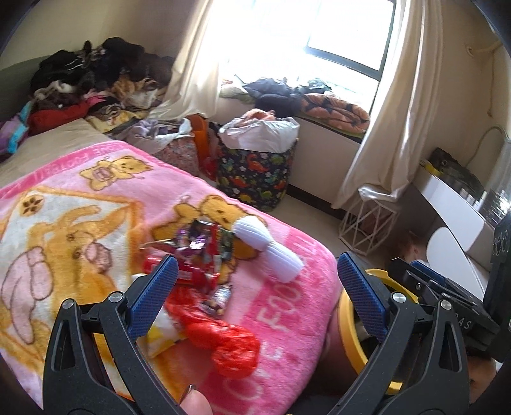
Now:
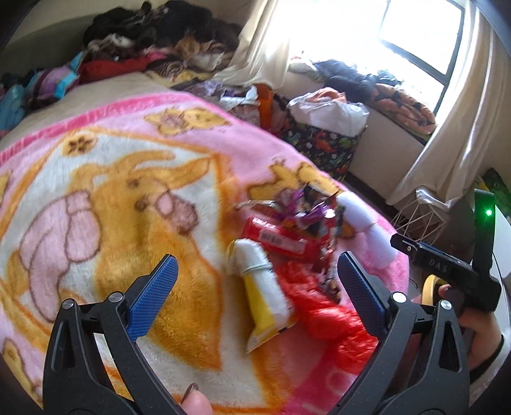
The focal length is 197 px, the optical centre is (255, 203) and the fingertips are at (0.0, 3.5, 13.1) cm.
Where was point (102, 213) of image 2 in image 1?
[52, 263]
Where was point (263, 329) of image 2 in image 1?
[152, 339]
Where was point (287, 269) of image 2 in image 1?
[177, 293]
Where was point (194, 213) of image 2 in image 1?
[109, 257]
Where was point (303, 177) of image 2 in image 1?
[206, 210]
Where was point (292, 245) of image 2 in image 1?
[180, 274]
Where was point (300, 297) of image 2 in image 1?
[182, 314]
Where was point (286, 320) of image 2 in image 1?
[174, 333]
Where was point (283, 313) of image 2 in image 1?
[167, 327]
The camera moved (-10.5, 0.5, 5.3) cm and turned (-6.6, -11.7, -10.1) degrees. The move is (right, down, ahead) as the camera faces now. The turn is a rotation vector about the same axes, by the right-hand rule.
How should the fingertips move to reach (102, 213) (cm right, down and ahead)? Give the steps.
In image 1: (52, 263)
Lens distortion: too large to triangulate
Estimated depth ≈ 19.3 cm
Right of the camera ≈ -19.4 cm
Down from the camera ≈ 1.3 cm
From the fingertips = (right, down, depth) − fingertips = (-19.4, 1.3, 19.3) − (0.0, 3.5, 13.1) = (-19.4, -2.2, 6.2) cm
If I closed now, would that point be between the fingertips? no
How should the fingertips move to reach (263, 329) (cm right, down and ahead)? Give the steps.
In image 1: (152, 339)
Lens distortion: too large to triangulate
Estimated depth ≈ 13.7 cm
Right of the camera ≈ 0.7 cm
Down from the camera ≈ 10.3 cm
From the fingertips = (right, down, depth) − fingertips = (0.7, 10.3, 13.7) − (0.0, 3.5, 13.1) = (0.7, 6.8, 0.6) cm
If I closed now, would that point be between the fingertips? no
